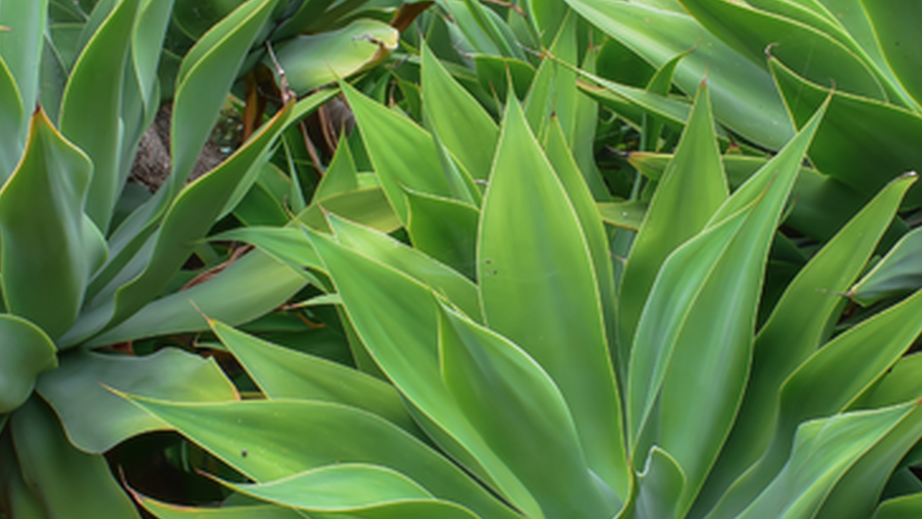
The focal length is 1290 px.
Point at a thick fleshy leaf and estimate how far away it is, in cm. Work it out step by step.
Position in the image: (550, 294)
Edges: (510, 107), (621, 497)
Span in pixels = √((621 - 510)² + (497 - 107)²) = 405 px
Actual span ≈ 46.8 cm
Depth = focal length · actual span / span in pixels = 1290 · 46.8 / 405 = 149.1 cm
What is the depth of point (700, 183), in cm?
154.8
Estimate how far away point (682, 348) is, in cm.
143.4
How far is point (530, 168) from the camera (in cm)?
146.2
